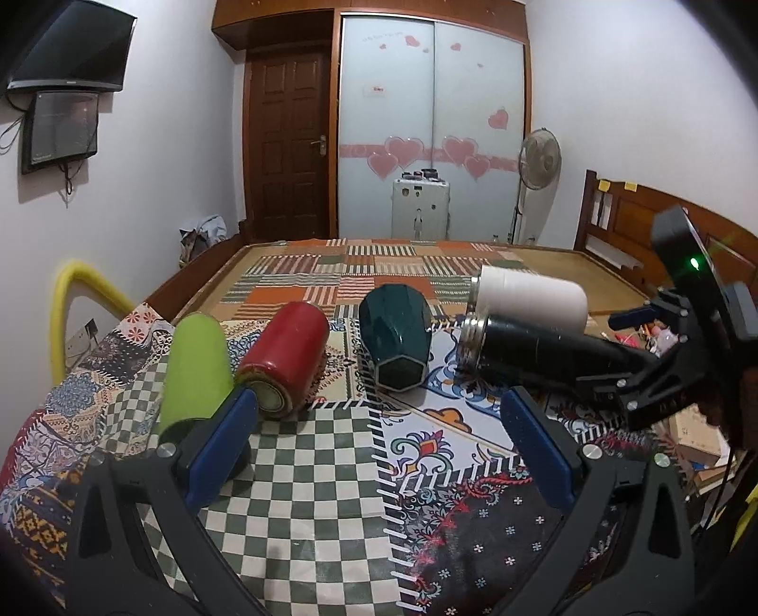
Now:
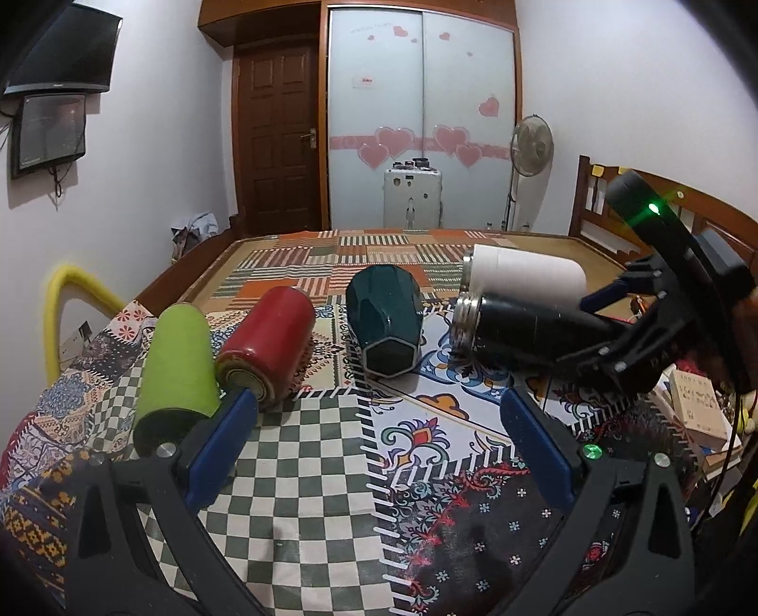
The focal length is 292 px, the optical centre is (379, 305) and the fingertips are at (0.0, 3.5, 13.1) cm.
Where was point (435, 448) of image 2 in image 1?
[440, 458]
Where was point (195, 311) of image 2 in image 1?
[212, 321]
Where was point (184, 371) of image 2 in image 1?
[207, 381]
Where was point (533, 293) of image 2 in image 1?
[535, 315]
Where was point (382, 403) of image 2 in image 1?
[391, 415]
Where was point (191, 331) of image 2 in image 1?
[209, 341]
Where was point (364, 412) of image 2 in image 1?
[375, 424]
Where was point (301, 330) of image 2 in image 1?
[316, 345]
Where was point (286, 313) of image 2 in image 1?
[303, 329]
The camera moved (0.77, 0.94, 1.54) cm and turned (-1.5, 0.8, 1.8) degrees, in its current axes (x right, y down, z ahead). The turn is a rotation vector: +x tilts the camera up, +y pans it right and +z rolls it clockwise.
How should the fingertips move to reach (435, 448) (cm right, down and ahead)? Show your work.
Match in image 1: (440, 458)
Lens distortion: too large to triangulate
Estimated depth: about 17.5 cm
Right of the camera: about 3.8 cm
Down from the camera: about 9.6 cm
From the fingertips = (right, down, depth) - fingertips = (3.8, 9.6, 17.5) - (0.0, 3.5, 13.1) = (3.8, 6.1, 4.4) cm
Between the fingers? no
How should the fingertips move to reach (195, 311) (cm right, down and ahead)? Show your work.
Match in image 1: (212, 321)
Lens distortion: too large to triangulate
Estimated depth: about 24.8 cm
Right of the camera: about -18.3 cm
Down from the camera: about 0.6 cm
From the fingertips = (right, down, depth) - fingertips = (-18.3, 0.6, 24.8) - (0.0, 3.5, 13.1) = (-18.3, -2.9, 11.7) cm
Between the fingers? no
